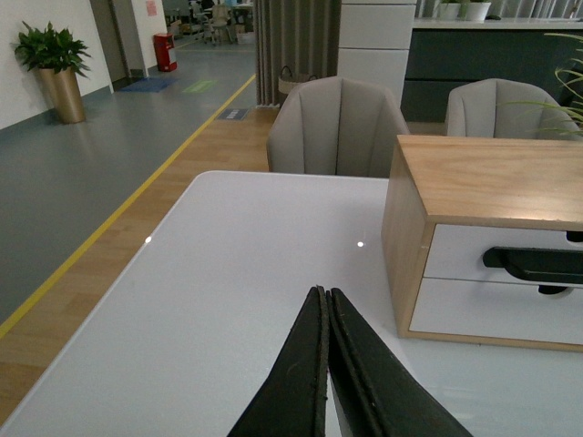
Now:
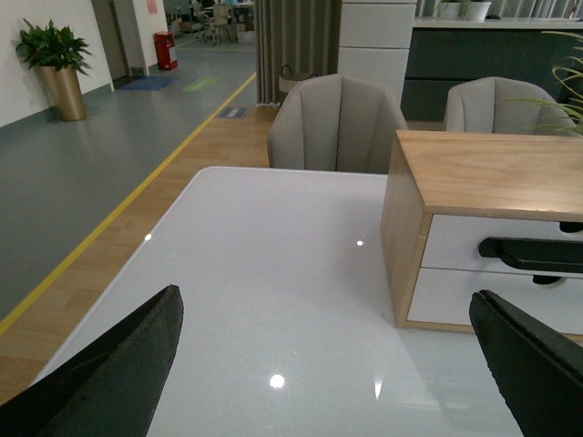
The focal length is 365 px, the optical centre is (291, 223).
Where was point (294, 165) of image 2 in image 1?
[294, 168]
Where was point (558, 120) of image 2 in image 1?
[562, 124]
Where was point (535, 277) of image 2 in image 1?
[540, 287]
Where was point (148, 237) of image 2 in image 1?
[147, 240]
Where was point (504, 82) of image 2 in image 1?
[505, 84]
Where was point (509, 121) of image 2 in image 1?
[511, 124]
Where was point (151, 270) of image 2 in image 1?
[149, 278]
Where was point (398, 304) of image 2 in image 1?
[400, 314]
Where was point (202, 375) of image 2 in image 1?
[200, 388]
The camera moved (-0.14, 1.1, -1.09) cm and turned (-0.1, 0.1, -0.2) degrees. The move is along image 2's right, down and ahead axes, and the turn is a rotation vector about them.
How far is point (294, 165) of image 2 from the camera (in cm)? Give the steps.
In image 1: (294, 168)
Lens distortion: small
Without the rotation = (294, 168) rotated by (0.1, -0.1, 0.2) degrees = (294, 167)
Disparity in y = 167 - 165 = 2 px, too small to triangulate
Estimated depth ≈ 116.0 cm
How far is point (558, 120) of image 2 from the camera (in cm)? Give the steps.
In image 1: (562, 124)
Lens distortion: small
Without the rotation = (562, 124) rotated by (0.1, -0.1, 0.2) degrees = (561, 124)
Disparity in y = 124 - 120 = 4 px, too small to triangulate
Estimated depth ≈ 107.0 cm
